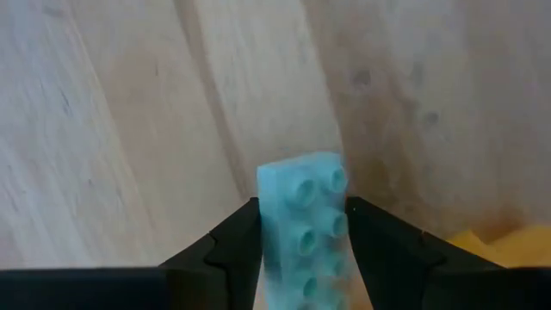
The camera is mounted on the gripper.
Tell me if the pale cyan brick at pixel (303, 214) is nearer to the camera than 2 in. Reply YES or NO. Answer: NO
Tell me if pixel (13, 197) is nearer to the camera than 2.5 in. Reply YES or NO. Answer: NO
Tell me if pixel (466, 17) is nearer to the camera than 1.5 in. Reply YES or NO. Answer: NO
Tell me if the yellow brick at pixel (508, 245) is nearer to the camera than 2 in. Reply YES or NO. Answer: NO
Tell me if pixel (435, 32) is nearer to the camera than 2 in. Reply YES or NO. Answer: NO
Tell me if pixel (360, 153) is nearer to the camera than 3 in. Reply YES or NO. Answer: NO
